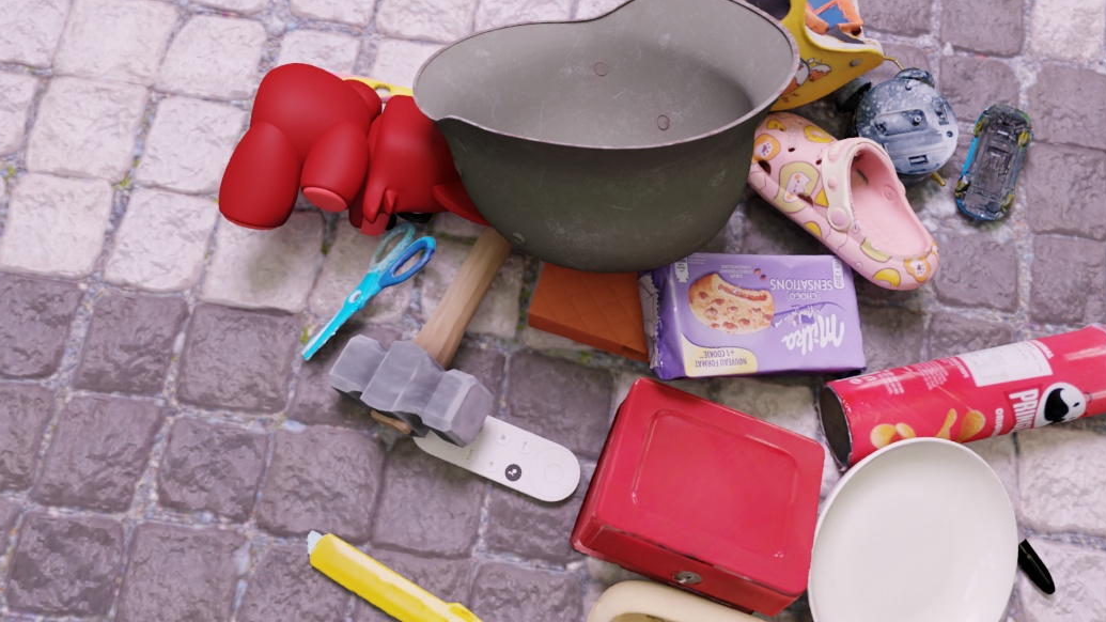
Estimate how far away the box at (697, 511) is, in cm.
70.6
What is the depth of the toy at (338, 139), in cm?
75.7
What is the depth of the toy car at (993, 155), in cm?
84.8
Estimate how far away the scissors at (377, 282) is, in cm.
75.3
